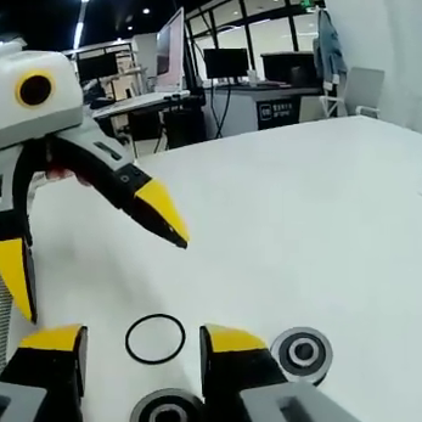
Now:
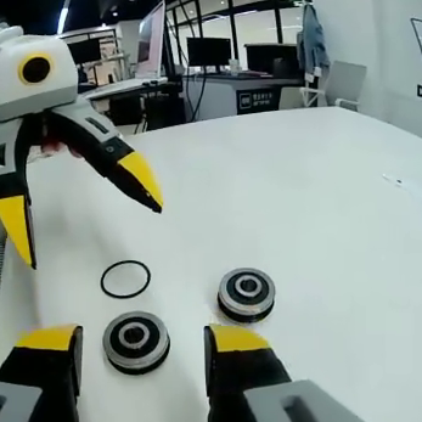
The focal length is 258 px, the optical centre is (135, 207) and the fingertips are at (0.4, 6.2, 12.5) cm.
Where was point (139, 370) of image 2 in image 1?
out of view
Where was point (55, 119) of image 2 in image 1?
[60, 145]
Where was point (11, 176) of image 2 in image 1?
[8, 215]
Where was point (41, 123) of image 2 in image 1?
[45, 148]
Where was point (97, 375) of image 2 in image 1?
out of view
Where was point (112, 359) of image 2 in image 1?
out of view
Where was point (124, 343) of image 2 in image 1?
out of view
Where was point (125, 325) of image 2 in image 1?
[158, 407]
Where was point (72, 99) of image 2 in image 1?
[78, 121]
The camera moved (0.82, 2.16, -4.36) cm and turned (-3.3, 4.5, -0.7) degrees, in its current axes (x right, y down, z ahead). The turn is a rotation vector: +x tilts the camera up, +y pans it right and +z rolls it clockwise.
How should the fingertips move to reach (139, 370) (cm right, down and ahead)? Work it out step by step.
Same point in image 1: out of view, so can't triangulate
Estimated depth ~ 13.4 cm
Right of the camera ~ 0.3 cm
Down from the camera ~ 9.9 cm
From the fingertips = (right, down, depth) - fingertips = (0.3, 9.9, 13.4) - (0.4, 6.2, 12.5) = (-0.1, 3.7, 0.9) cm
Would the fingertips close on that exact spot? no
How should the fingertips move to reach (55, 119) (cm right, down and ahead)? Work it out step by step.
Same point in image 1: (60, 145)
Lens distortion: too large to triangulate
Estimated depth ~ 20.8 cm
Right of the camera ~ -7.0 cm
Down from the camera ~ -7.6 cm
From the fingertips = (right, down, depth) - fingertips = (-7.0, -7.6, 20.8) - (0.4, 6.2, 12.5) = (-7.4, -13.8, 8.3) cm
Would the fingertips close on that exact spot? no
